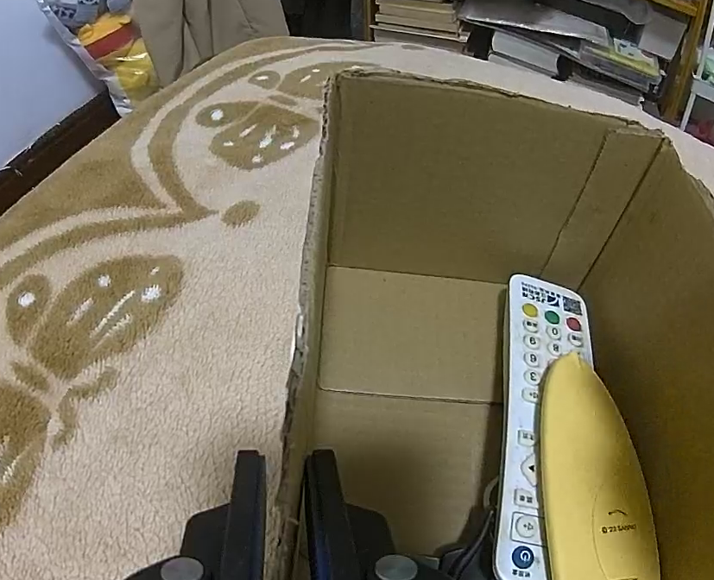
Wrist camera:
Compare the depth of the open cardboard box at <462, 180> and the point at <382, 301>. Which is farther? point at <382, 301>
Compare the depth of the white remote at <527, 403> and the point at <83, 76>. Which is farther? point at <83, 76>
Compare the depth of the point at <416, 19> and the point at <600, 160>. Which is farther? point at <416, 19>
